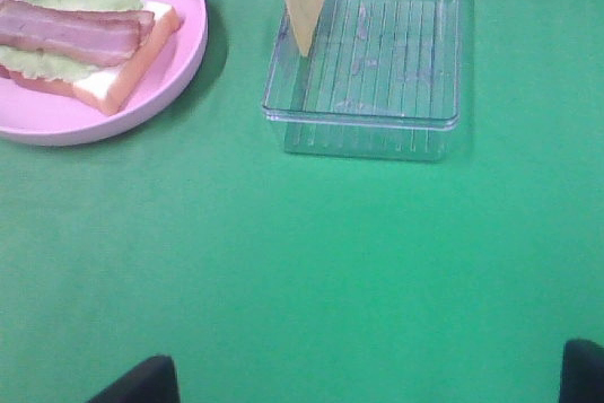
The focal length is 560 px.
In tool coordinates, the vertical delta from the gripper's pointing axis to the bacon at (94, 37) is 2.4 inches up.
The fingertips will meet the plate at (38, 119) after a gripper-frame move of 9.4 inches to the left, 0.1 inches up and 13.5 inches forward.
Along the tool axis, the bacon at (94, 37) sits beyond the tool tip by 14.4 inches.
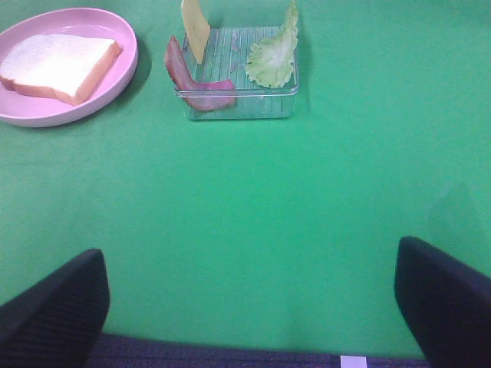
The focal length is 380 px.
In tool coordinates, the vertical delta from the gripper's pointing axis to the bacon at (174, 60) is 1.4 inches up.
The fingertips will meet the lettuce at (270, 59) after a gripper-frame move of 1.6 inches to the right, 1.2 inches up and 16.0 inches forward.
Along the tool axis, the cheese at (196, 26) sits beyond the tool tip by 17.1 inches.
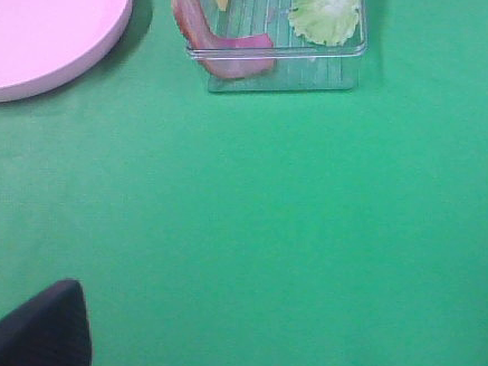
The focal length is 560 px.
In tool coordinates, the vertical delta from the gripper's pointing axis to the lettuce at (323, 17) is 0.8 inches up.
Along the tool axis, the lettuce at (323, 17) sits beyond the tool tip by 15.5 inches.
